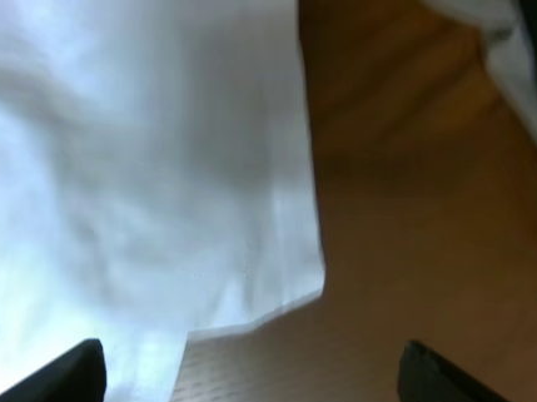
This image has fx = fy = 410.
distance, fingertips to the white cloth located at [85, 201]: 12 cm
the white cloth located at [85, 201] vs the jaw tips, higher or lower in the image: higher
